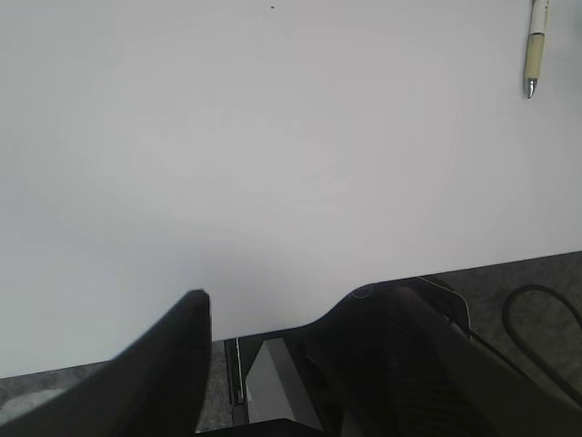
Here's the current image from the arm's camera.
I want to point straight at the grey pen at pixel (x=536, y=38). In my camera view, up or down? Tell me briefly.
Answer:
Head up to aim at the grey pen at pixel (x=536, y=38).
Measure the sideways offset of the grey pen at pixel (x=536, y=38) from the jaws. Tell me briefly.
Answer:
From here, 199 millimetres right.
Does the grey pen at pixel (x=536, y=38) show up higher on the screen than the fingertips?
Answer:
Yes.
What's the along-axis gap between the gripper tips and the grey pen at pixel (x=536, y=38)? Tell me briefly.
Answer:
Close to 298 millimetres.
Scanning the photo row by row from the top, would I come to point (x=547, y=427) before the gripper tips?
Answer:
No.
